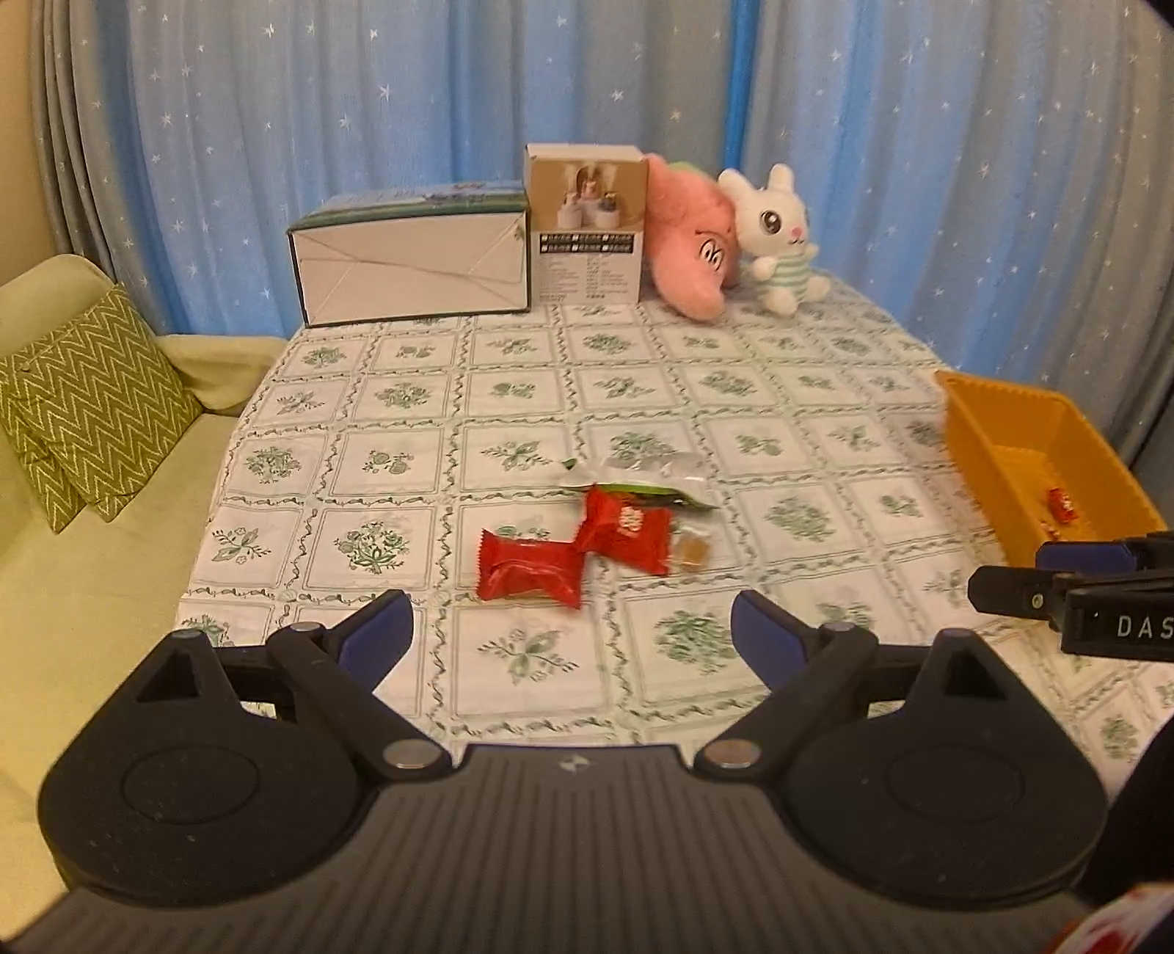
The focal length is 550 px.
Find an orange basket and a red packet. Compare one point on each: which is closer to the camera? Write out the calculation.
Orange basket: pixel (1017, 442), depth ≈ 44.6 cm
Red packet: pixel (511, 568), depth ≈ 30.5 cm
Compare the depths: 30.5 < 44.6
Closer to the camera: red packet
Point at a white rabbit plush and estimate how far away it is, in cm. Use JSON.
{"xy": [768, 216], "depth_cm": 57.5}
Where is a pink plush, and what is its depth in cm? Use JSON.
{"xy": [690, 240], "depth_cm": 61.0}
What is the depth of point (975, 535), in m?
0.361
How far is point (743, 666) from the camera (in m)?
0.287
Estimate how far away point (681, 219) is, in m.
0.607
